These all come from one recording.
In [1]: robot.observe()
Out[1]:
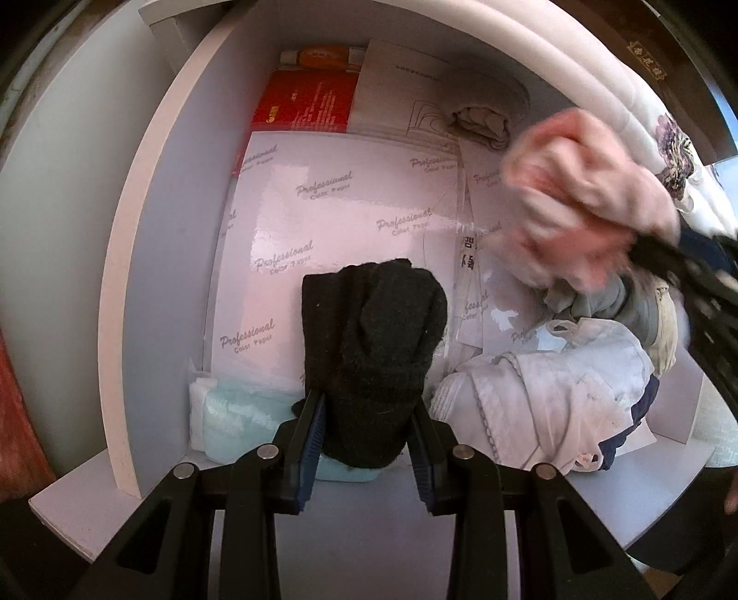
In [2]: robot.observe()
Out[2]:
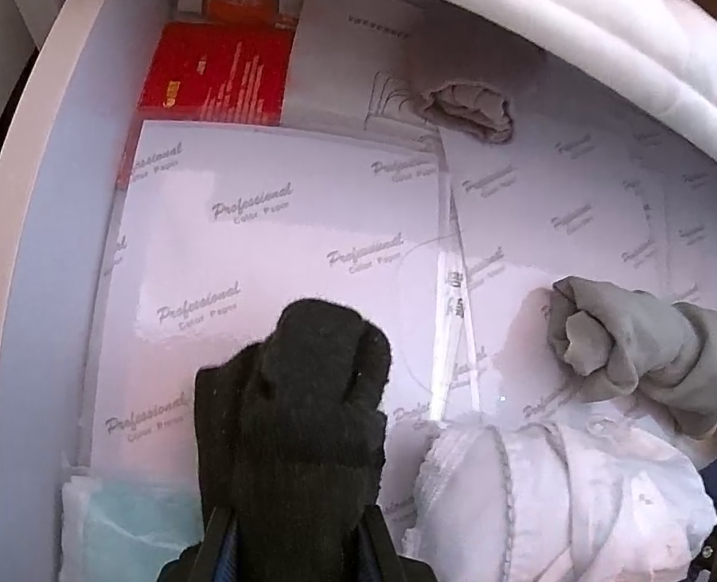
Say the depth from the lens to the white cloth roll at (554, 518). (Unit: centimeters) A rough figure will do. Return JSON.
{"answer_cm": 18}

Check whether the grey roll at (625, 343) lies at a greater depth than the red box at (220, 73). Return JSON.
{"answer": false}

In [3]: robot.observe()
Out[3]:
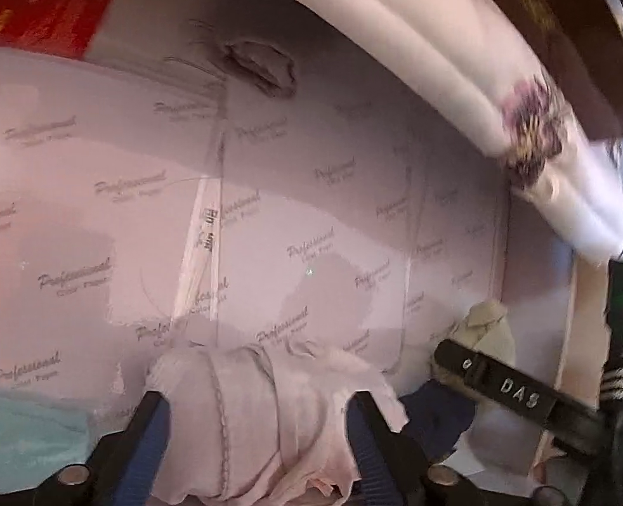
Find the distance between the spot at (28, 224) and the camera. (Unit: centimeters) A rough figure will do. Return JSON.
{"answer_cm": 17}

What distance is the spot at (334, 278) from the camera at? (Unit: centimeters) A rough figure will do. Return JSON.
{"answer_cm": 27}

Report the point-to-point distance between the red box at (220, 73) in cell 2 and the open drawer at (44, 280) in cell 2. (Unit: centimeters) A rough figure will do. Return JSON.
{"answer_cm": 16}

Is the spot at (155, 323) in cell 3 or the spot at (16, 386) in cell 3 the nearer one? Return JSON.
{"answer": "spot at (16, 386) in cell 3"}

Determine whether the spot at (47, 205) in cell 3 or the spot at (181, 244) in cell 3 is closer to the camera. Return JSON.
{"answer": "spot at (47, 205) in cell 3"}

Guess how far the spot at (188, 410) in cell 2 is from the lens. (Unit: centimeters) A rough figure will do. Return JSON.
{"answer_cm": 23}

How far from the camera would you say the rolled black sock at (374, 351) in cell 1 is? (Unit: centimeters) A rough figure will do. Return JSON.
{"answer_cm": 10}

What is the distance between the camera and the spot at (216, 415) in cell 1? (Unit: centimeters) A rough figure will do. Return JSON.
{"answer_cm": 17}

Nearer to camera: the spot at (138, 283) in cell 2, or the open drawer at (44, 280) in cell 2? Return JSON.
{"answer": "open drawer at (44, 280) in cell 2"}

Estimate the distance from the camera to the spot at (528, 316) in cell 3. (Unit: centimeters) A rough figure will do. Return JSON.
{"answer_cm": 36}

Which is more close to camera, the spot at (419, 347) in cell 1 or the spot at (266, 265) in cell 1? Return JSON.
{"answer": "spot at (419, 347) in cell 1"}

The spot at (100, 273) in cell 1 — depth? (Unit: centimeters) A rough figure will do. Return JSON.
{"answer_cm": 16}

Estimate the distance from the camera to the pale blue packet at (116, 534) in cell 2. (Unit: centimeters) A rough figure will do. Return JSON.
{"answer_cm": 19}

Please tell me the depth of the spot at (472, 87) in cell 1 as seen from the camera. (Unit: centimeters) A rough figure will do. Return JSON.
{"answer_cm": 17}

